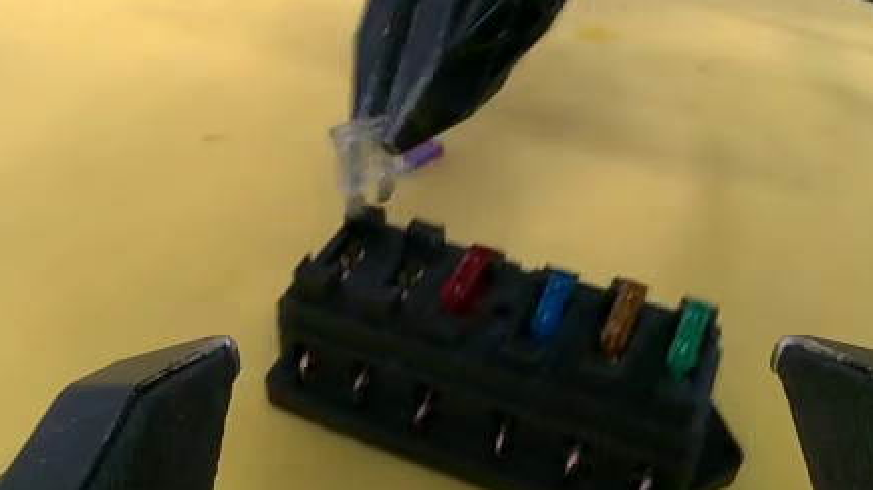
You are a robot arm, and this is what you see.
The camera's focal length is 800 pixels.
Determine the physical width of the black fuse box.
roughly 0.049 meters
How long is the black fuse box please?
roughly 0.106 meters
